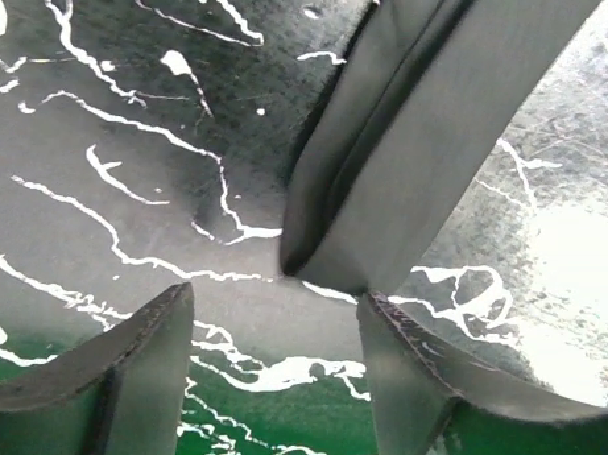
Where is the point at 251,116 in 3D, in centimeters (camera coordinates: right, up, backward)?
(-1.5, 3.1, -14.5)

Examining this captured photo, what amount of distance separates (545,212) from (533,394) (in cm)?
10.3

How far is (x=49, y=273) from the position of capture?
0.168 meters

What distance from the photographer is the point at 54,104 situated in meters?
0.139

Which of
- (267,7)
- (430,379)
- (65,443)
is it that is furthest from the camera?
(267,7)

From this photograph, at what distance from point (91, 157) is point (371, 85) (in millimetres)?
83

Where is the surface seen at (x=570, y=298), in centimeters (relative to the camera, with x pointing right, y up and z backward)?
(9.6, -2.6, -18.7)

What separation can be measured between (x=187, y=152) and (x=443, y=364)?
9.4 cm

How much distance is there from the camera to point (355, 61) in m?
0.139

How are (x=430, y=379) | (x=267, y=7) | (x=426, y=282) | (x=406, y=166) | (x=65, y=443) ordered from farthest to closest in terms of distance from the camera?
(x=426, y=282) → (x=406, y=166) → (x=267, y=7) → (x=430, y=379) → (x=65, y=443)

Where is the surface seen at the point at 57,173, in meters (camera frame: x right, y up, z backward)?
(-0.074, 0.016, -0.150)

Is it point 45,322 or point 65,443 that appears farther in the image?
point 45,322

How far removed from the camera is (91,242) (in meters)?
0.163

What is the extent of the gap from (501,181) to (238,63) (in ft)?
0.285

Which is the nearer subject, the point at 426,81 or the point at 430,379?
the point at 430,379

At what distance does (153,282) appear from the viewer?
173mm

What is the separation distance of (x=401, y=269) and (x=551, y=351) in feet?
0.250

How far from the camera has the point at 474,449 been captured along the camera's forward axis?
66 mm

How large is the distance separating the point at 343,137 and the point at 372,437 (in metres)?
0.139

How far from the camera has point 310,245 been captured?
0.169 m

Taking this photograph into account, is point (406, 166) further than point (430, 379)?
Yes

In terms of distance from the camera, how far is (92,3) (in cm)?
12.7

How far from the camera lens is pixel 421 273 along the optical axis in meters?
0.177
